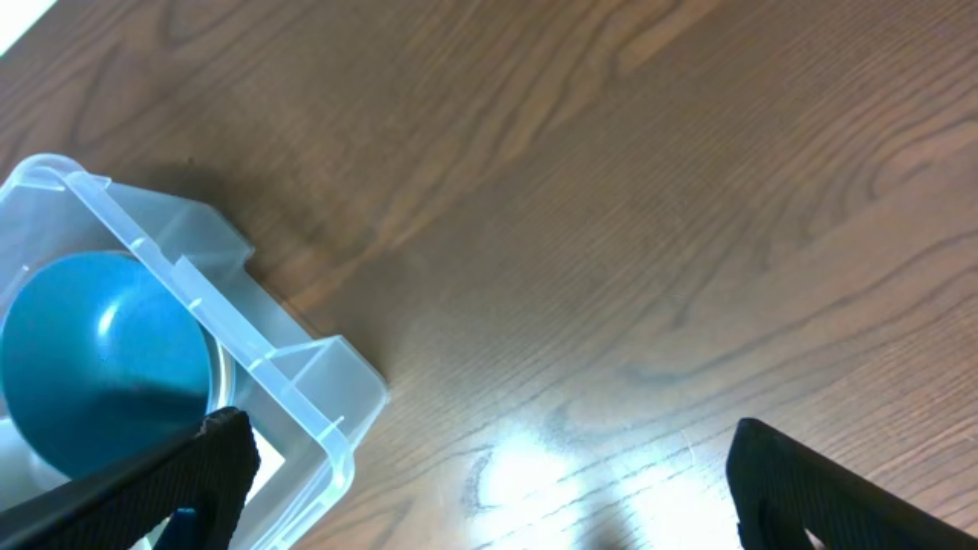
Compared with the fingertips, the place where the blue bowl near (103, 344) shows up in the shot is higher.
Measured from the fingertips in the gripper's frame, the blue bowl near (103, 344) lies 31.6 centimeters left, 15.1 centimeters down and 27.0 centimeters forward.
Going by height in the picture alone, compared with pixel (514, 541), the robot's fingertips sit higher.
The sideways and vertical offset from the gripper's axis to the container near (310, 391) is 11.1 centimeters left and 12.7 centimeters down.
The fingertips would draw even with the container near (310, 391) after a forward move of 18.1 centimeters.
